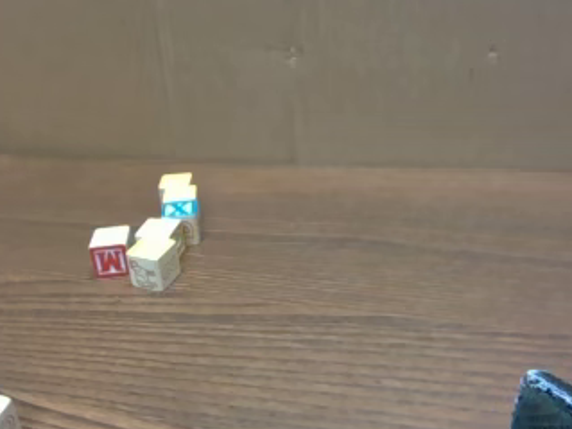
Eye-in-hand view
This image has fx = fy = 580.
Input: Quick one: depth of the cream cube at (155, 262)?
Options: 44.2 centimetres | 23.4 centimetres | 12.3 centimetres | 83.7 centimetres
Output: 44.2 centimetres
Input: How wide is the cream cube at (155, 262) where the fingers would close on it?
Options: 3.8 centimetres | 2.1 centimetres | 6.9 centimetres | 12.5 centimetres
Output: 3.8 centimetres
